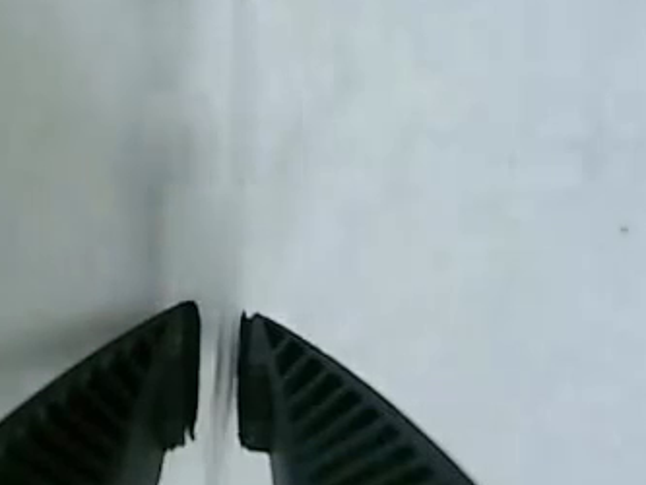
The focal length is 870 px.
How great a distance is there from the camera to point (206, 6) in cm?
14.3

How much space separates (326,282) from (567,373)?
0.06 m

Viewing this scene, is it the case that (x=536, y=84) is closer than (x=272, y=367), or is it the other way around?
(x=272, y=367)

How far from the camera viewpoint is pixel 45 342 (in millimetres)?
142

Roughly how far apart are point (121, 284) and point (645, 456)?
0.401 feet

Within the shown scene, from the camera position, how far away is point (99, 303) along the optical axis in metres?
0.14

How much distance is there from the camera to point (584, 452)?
19.0 cm

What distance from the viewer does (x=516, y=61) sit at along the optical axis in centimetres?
17.1

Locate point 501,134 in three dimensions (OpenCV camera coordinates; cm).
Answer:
(3.4, -2.1, 17.2)

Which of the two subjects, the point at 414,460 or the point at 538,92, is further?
the point at 538,92

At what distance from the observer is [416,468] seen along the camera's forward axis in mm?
104

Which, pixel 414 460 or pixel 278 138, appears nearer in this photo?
pixel 414 460

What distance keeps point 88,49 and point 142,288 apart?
0.04 metres

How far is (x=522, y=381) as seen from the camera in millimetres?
183

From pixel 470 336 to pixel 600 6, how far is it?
0.07 meters

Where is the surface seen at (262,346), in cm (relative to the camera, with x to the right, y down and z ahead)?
(-0.9, 1.5, 12.9)

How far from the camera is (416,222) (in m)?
0.17

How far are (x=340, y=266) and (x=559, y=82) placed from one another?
58 millimetres

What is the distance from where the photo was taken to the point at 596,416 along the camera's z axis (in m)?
0.19

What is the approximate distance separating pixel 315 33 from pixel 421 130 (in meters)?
0.03

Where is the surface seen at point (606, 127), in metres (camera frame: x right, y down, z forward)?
(0.057, -0.023, 0.183)
